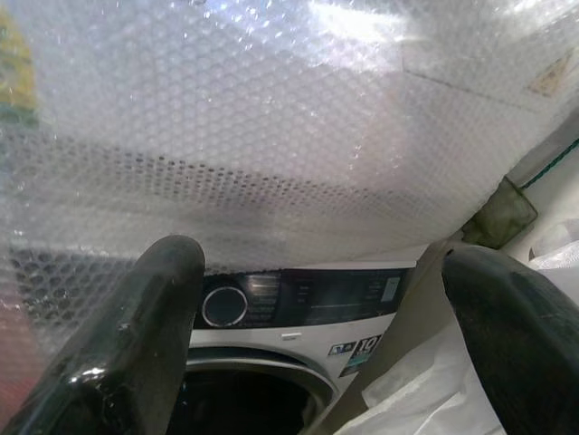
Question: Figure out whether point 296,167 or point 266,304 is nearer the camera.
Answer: point 296,167

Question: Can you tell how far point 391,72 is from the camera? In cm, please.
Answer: approximately 26.7 cm

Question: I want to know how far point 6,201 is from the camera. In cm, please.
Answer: approximately 24.0 cm

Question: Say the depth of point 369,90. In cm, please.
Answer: approximately 26.8 cm

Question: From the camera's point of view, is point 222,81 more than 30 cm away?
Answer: no

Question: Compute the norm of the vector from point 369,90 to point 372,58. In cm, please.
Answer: approximately 2.2 cm

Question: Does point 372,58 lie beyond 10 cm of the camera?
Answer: yes

